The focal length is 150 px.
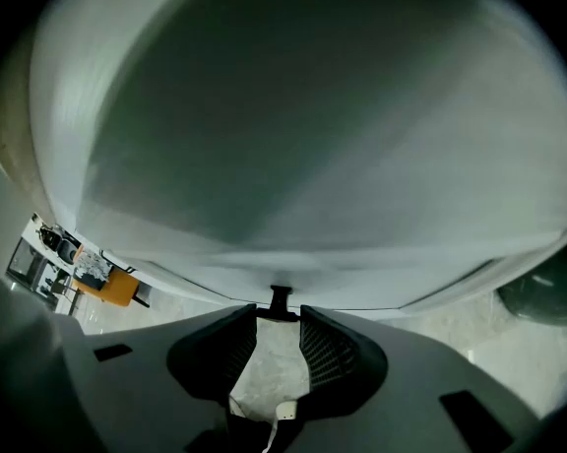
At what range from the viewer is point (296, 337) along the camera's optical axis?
48.1 centimetres

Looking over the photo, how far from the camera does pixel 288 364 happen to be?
424mm

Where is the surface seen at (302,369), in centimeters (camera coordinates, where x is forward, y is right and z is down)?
(40.1, 6.9, 51.1)

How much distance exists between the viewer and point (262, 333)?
51.3 centimetres

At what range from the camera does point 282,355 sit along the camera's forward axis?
0.45 meters

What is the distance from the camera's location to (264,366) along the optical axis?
43.5 cm

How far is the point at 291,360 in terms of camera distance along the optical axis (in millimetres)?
431

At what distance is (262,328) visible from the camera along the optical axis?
0.53 meters

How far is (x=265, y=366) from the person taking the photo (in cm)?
43.4

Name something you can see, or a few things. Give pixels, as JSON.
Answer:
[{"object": "small black handle", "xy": [281, 297]}]
